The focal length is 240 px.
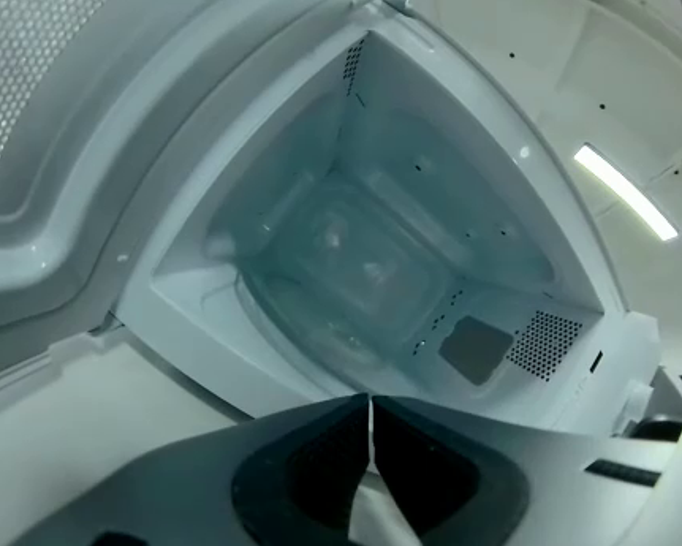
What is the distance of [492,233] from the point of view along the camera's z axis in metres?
0.228

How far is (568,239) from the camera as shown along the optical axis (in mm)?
118

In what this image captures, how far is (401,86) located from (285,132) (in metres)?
0.075

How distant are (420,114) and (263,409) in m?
0.196

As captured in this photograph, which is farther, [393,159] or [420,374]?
[420,374]

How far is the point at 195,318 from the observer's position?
0.108 meters

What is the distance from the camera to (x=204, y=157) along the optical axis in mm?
92

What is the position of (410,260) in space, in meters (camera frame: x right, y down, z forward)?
(0.113, -0.021, 0.375)

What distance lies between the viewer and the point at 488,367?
0.218m

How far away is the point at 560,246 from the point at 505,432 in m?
0.146

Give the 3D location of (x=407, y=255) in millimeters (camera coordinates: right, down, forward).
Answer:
(107, -28, 373)

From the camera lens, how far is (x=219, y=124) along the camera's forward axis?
0.085 m

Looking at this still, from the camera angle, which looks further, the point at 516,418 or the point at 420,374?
the point at 420,374

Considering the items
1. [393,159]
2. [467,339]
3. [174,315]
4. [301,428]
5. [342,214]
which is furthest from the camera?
[342,214]

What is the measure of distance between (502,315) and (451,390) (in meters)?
0.108

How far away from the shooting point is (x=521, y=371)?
0.181 metres

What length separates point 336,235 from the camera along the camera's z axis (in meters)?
0.361

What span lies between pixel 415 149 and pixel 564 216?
135mm

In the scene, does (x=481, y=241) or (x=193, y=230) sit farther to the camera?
(x=481, y=241)

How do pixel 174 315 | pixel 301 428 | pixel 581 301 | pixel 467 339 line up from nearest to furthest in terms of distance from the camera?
pixel 301 428 < pixel 174 315 < pixel 581 301 < pixel 467 339

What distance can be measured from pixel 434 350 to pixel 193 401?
300 mm

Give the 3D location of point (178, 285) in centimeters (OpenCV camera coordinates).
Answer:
(-8.9, 0.7, 11.9)

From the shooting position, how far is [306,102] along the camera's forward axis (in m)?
0.115
